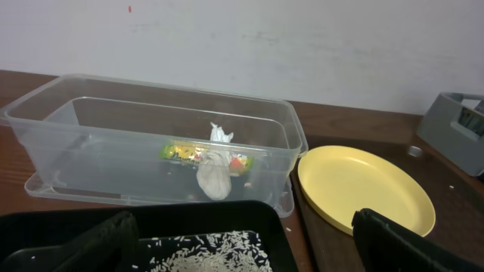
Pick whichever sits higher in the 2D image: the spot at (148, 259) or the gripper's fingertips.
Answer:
the gripper's fingertips
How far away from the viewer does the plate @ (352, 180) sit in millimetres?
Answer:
378
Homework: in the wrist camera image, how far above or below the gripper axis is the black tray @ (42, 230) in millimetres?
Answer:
106 down
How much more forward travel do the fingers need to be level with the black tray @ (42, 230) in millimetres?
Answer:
94
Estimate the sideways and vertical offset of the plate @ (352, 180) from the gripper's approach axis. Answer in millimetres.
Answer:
168 right, 156 down
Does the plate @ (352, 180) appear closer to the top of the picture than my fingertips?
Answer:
yes
